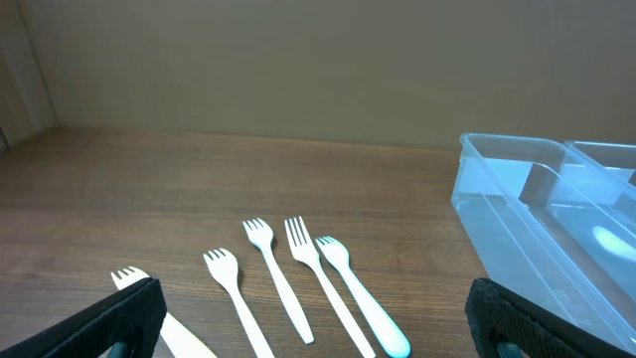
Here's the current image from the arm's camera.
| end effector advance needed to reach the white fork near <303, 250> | 21 cm. |
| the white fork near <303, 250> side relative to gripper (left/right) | Left. |
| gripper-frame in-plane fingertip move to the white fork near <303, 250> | 2 cm left; 15 cm down. |
